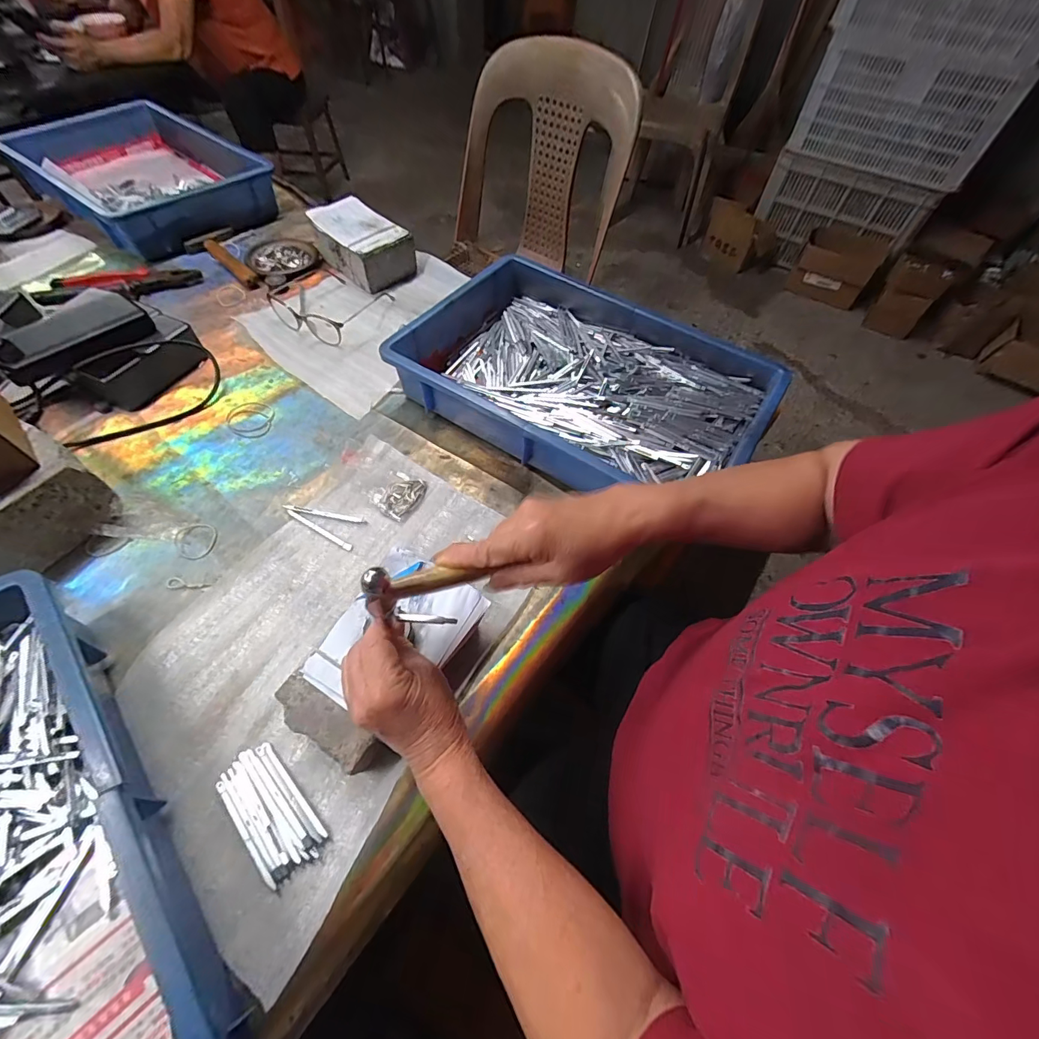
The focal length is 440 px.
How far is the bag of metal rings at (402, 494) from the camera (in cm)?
50.7
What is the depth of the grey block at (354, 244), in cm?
73.4
